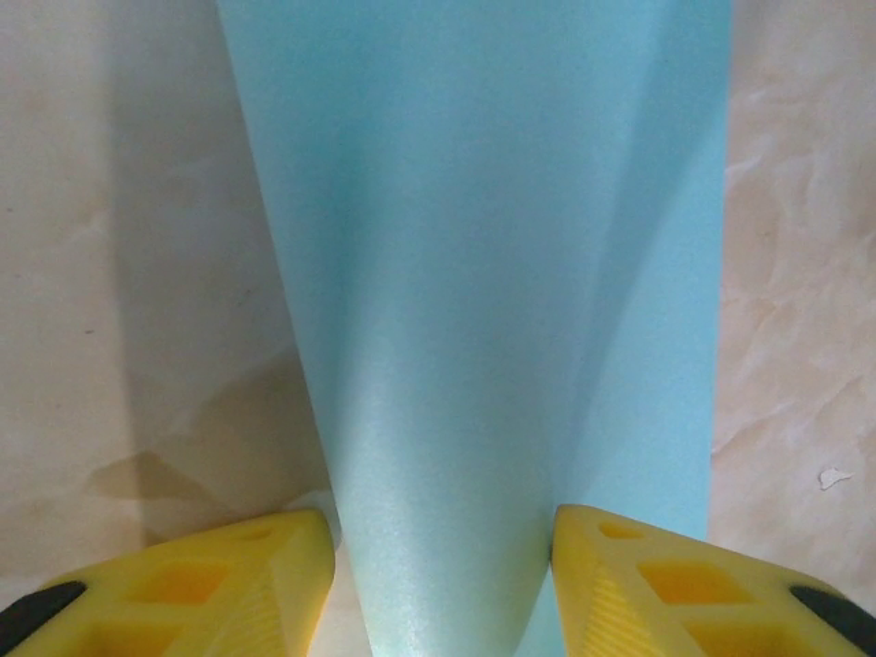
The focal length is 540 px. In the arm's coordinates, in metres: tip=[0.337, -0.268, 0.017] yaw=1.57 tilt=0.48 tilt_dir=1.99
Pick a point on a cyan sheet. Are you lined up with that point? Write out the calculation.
Cyan sheet: pixel (490, 174)
Where the gripper would land: (427, 521)
Error right in the image ≈ 0.010 m
Error up in the image ≈ 0.060 m
Image right, in the arm's axes = (cos(yaw), sin(yaw)) = (cos(1.57), sin(1.57)) = (0.001, 1.000)
Image up, in the arm's axes = (-sin(yaw), cos(yaw)) = (-1.000, 0.001)
Move = error right * image right + error up * image up = 0.010 * (0.001, 1.000) + 0.060 * (-1.000, 0.001) = (-0.060, 0.010) m
Target = tip + move = (0.337, -0.268) + (-0.060, 0.010) = (0.277, -0.258) m
Length of the move = sqrt((-0.060)^2 + 0.010^2) = 0.061 m
Lined up (within 0.02 m)? 0.061 >= 0.02, so no
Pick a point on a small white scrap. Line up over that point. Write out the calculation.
Small white scrap: pixel (831, 475)
Where the gripper would land: (427, 521)
Error right in the image ≈ 0.129 m
Error up in the image ≈ -0.021 m (measured in the arm's xy plane; from this camera angle, the point appears above the landing spot)
Image right, in the arm's axes = (cos(yaw), sin(yaw)) = (cos(1.57), sin(1.57)) = (0.001, 1.000)
Image up, in the arm's axes = (-sin(yaw), cos(yaw)) = (-1.000, 0.001)
Move = error right * image right + error up * image up = 0.129 * (0.001, 1.000) + (-0.021) * (-1.000, 0.001) = (0.021, 0.129) m
Target = tip + move = (0.337, -0.268) + (0.021, 0.129) = (0.358, -0.139) m
Length of the move = sqrt(0.021^2 + 0.129^2) = 0.131 m
Lined up to begin with (within 0.02 m)? 0.131 >= 0.02, so no
